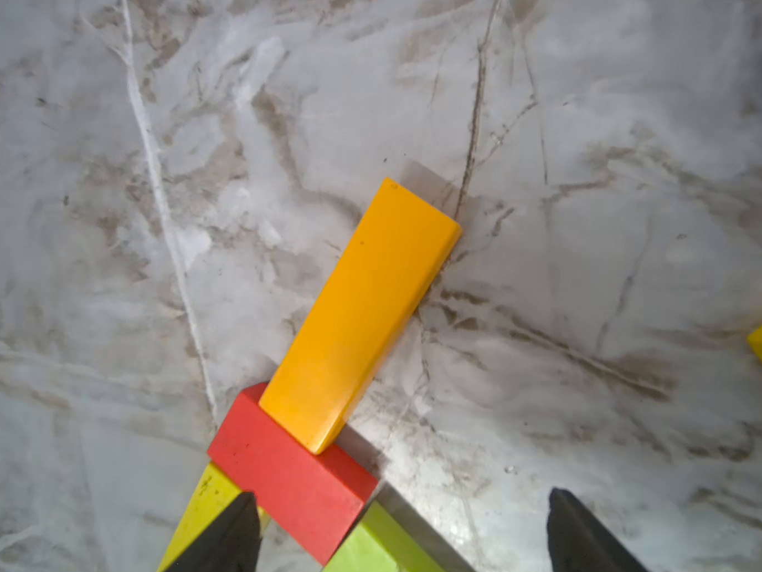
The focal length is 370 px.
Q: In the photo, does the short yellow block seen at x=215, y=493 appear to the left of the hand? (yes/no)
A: Yes
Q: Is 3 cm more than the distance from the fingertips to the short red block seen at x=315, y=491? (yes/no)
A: No
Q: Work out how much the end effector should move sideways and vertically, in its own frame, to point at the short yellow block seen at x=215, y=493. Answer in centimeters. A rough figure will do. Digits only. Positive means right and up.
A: -7, -4
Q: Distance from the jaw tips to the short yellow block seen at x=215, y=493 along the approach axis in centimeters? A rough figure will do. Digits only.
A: 3
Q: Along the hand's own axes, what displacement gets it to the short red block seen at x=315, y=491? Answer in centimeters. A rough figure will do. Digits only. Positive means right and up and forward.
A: -3, -3, 3
